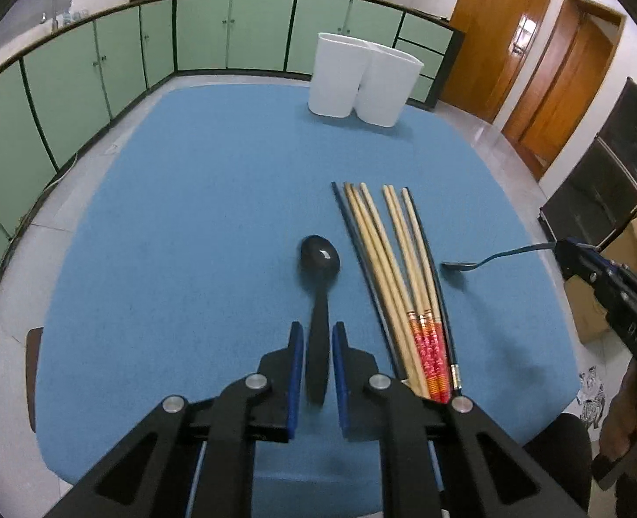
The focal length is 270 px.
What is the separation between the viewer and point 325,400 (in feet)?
0.52

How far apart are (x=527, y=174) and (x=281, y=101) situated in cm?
229.6

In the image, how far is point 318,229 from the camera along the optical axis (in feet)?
0.77

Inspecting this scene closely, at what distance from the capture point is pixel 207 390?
5.82 inches

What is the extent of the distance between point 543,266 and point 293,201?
350 millimetres

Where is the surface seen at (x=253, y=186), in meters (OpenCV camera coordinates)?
(-0.063, -0.072, 0.253)

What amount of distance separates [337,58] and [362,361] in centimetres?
35.3

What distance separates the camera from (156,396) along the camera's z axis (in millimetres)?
137

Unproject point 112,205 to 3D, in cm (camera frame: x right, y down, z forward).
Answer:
(-21.2, -5.7, 21.3)

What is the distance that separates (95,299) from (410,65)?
1.451 ft

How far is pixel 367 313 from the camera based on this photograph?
198mm

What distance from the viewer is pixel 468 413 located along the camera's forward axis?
0.06 m

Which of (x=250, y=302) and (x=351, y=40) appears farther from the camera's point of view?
(x=351, y=40)

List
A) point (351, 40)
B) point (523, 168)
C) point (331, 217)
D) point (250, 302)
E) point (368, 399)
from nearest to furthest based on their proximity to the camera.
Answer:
point (368, 399)
point (250, 302)
point (331, 217)
point (351, 40)
point (523, 168)

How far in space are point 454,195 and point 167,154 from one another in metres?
0.36

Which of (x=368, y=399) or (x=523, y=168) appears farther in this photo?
(x=523, y=168)

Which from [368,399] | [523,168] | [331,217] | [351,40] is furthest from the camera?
[523,168]

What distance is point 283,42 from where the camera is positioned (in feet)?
4.79

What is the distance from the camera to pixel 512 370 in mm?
188

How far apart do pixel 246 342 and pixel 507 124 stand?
10.443ft

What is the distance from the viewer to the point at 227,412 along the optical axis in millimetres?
60

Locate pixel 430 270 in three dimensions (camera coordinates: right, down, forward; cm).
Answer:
(10.1, 1.0, 22.7)

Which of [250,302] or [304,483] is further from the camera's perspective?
[250,302]
